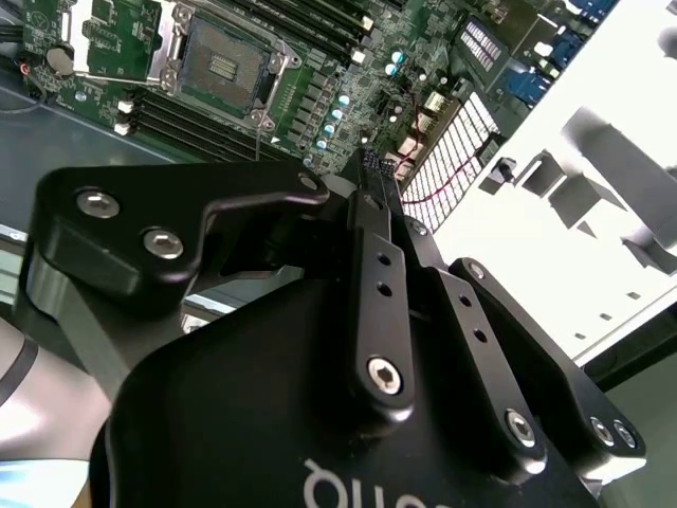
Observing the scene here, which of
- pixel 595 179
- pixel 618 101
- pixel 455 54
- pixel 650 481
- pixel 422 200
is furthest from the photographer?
pixel 650 481

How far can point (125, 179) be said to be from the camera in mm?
83

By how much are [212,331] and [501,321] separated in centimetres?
7.9

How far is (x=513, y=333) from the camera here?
0.11 meters

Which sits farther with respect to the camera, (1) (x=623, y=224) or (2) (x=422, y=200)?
(1) (x=623, y=224)

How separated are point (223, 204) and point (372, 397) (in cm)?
5.2

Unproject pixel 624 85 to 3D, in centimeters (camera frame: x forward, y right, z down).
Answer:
(32.3, 22.5, -13.1)

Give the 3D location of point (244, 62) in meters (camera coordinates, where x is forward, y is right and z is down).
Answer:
(0.312, -0.068, -0.142)

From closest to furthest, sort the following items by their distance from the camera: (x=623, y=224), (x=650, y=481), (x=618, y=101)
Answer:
(x=618, y=101) < (x=623, y=224) < (x=650, y=481)

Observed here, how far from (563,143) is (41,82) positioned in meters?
0.43

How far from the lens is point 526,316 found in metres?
0.12

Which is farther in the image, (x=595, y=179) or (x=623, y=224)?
(x=623, y=224)

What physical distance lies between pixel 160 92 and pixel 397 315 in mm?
322

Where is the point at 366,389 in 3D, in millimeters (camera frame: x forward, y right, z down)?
(64, 5, 21)

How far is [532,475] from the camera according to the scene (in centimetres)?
7.6

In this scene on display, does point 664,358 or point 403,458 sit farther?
point 664,358

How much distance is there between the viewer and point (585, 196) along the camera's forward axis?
358 mm

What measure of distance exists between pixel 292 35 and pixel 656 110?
0.29 metres

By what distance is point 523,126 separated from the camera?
0.592 feet

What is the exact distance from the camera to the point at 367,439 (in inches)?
2.62

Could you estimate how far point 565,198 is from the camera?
378 millimetres

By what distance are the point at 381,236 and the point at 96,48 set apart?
316 millimetres

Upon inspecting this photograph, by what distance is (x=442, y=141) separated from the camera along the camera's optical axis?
29.6cm
